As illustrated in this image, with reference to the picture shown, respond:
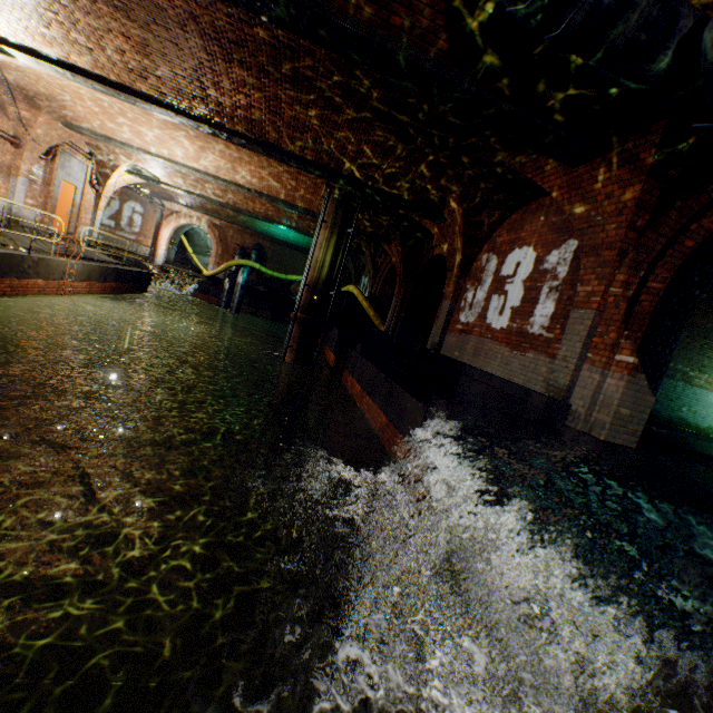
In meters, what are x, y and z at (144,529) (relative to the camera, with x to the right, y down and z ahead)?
(-5.16, 4.21, 8.67)

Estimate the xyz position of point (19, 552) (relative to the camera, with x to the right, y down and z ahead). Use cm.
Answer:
(-674, 391, 713)

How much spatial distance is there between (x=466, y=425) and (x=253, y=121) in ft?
26.2

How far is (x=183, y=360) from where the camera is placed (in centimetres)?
2339

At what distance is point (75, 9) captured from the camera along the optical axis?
6211 millimetres

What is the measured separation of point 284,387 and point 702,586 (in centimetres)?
1094

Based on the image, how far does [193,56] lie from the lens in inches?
258

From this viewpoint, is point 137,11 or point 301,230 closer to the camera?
point 137,11

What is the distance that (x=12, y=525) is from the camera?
24.9 ft

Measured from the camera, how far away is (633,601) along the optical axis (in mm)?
2273

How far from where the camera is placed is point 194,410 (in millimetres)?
16641

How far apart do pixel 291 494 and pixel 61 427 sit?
25.1 feet

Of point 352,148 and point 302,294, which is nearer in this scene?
point 352,148

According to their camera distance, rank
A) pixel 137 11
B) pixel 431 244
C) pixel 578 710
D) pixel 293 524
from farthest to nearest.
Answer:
pixel 431 244, pixel 293 524, pixel 137 11, pixel 578 710

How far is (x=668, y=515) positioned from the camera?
4617 mm

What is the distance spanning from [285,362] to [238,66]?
8.03 metres

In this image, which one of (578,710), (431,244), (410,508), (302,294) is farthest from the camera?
(431,244)

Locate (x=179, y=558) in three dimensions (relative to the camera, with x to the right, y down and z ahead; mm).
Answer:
(-4009, 4591, 8094)

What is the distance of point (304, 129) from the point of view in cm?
790

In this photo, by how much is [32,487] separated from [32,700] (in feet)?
17.7

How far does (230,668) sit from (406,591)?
347cm

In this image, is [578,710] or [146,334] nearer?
[578,710]

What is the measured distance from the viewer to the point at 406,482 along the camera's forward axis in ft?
18.5
